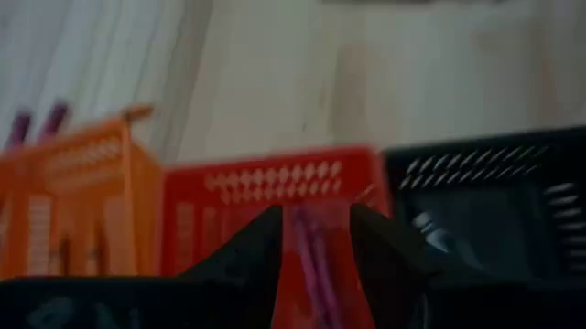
- fingertips → the black plastic tray @ column 495, row 210: 130 mm
